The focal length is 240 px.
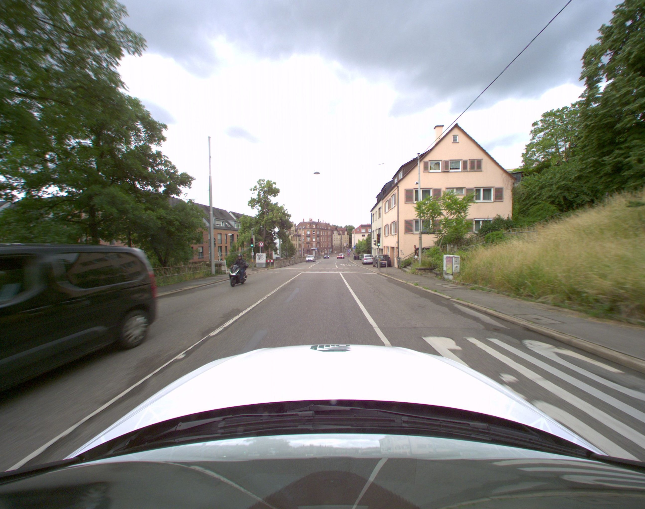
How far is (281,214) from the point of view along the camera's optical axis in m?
35.0

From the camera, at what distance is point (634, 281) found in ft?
16.4

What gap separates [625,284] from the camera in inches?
201

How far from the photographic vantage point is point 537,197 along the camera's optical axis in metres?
26.5

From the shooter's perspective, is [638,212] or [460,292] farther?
[638,212]

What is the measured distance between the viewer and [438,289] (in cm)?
1021

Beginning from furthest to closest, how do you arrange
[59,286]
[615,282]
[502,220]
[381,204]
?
1. [381,204]
2. [502,220]
3. [615,282]
4. [59,286]

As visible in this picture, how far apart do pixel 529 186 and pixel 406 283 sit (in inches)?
987

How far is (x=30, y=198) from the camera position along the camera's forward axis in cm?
1338

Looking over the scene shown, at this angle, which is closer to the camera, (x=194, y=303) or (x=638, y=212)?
(x=194, y=303)

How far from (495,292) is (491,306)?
2.60m

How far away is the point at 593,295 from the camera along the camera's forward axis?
560cm

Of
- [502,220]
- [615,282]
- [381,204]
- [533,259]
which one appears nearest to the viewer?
[615,282]

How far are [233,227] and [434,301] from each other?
193 feet

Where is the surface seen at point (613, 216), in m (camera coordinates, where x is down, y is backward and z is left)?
(-1.84, -12.17, -14.44)

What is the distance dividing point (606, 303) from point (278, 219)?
32.4 meters

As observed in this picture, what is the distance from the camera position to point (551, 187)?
2557cm

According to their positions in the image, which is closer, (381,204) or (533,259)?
(533,259)

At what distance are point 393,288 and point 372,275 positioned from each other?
736cm

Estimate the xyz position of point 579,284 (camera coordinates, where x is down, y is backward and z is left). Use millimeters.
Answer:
(788, -6051, -6326)

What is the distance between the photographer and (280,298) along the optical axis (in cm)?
855

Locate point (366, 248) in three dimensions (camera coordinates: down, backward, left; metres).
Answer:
(-0.85, -47.97, -7.82)

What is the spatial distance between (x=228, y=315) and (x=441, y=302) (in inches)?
256
